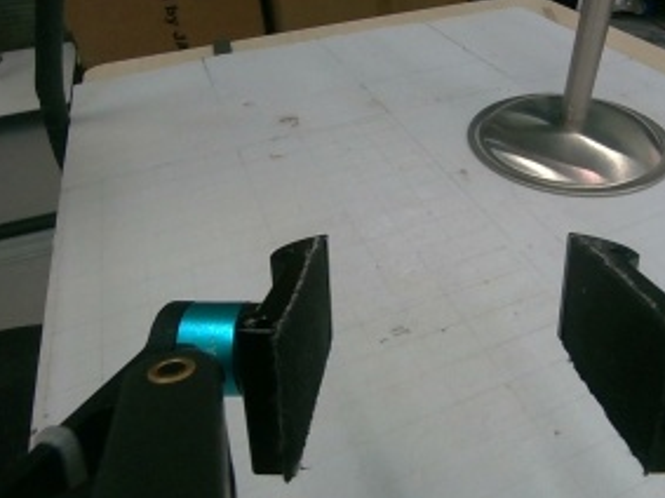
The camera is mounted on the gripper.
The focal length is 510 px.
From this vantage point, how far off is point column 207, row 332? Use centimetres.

Close to 8.0 cm.

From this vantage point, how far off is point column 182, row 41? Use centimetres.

Close to 152.5 cm.

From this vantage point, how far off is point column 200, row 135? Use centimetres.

Close to 41.9 cm.

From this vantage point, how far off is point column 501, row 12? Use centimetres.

Close to 59.4 cm.

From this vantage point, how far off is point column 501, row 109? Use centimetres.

Close to 39.5 cm.

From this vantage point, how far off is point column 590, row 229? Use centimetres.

Close to 28.4 cm.

